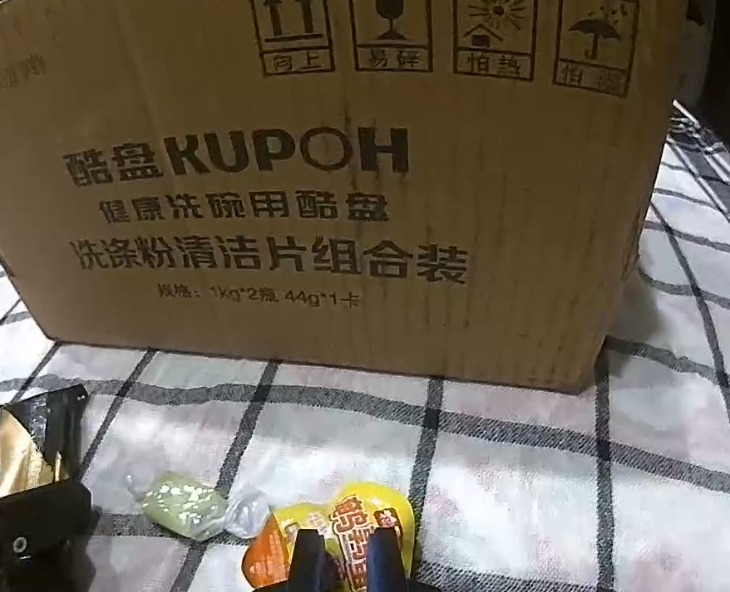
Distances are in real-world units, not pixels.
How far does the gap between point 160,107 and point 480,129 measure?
0.262 feet

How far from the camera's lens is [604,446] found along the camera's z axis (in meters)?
0.154

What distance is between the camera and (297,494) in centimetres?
14.9

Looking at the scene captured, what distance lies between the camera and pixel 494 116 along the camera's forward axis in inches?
4.34

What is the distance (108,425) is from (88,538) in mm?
48

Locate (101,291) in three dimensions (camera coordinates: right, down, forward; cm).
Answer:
(-9.9, -0.6, 17.8)

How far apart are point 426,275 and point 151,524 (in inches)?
4.57

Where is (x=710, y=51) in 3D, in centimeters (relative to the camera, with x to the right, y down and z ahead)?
(213.7, -168.6, 243.7)

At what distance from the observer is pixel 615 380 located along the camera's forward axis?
0.175 metres

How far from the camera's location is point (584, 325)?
147mm

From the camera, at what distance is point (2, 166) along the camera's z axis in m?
0.140

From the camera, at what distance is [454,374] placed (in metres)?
0.176

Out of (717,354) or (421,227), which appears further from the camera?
(717,354)

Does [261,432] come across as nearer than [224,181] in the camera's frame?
No

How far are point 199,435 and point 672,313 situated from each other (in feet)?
0.671

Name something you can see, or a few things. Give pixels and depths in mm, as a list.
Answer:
- yellow-and-orange snack pouch [329,524]: 120 mm
- counter [629,497]: 139 mm
- KUPOH cardboard box [319,168]: 129 mm

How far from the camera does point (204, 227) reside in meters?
0.149
